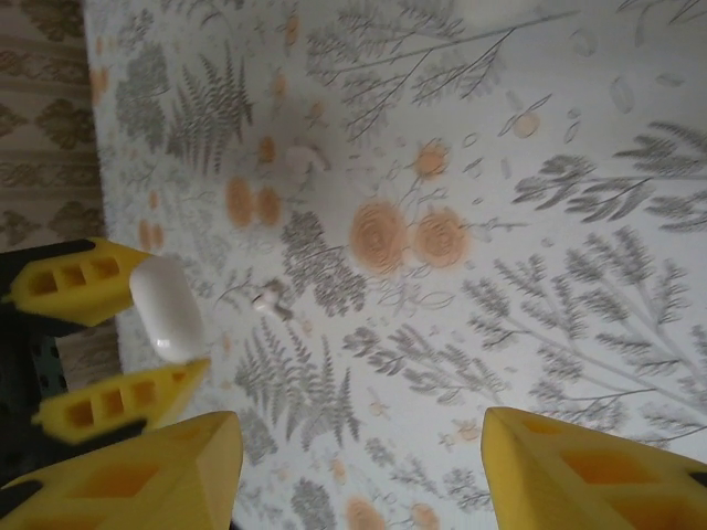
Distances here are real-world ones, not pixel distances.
Input: What's the as-the-crow-flies distance from the point at <126, 395> to the point at <615, 446>?
Output: 172 millimeters
Input: Quick one: depth of the point at <81, 110>?
Output: 614 millimeters
Input: How far is the point at <6, 255> from me, looking through this camera?
Output: 180 millimeters
